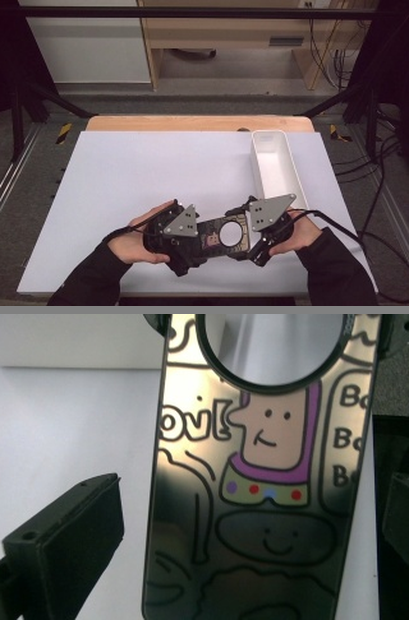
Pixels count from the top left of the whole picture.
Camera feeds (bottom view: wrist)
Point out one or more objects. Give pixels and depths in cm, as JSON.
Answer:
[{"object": "phone case", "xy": [259, 505], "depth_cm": 10.5}]

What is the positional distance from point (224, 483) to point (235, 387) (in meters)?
0.036

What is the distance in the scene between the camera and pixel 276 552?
0.353ft

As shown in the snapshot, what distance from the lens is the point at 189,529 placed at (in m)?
0.112

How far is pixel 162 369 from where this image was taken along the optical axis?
10.9 cm

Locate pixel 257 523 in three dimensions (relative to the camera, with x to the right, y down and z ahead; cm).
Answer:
(2.1, 2.2, 10.7)

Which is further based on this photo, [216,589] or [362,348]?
[216,589]

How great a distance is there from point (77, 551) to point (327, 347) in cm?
27.6

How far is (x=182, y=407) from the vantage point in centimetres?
10.7

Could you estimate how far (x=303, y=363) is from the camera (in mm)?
257

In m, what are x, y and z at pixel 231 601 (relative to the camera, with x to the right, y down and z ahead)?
(0.012, 0.056, 0.115)

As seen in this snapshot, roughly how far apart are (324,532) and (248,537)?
1.15 inches

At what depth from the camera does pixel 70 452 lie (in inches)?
10.35

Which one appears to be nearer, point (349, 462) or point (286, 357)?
point (349, 462)

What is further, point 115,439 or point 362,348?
point 115,439

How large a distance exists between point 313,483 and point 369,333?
0.184 ft

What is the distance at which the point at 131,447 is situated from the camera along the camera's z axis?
0.253 metres

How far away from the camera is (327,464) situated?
99mm
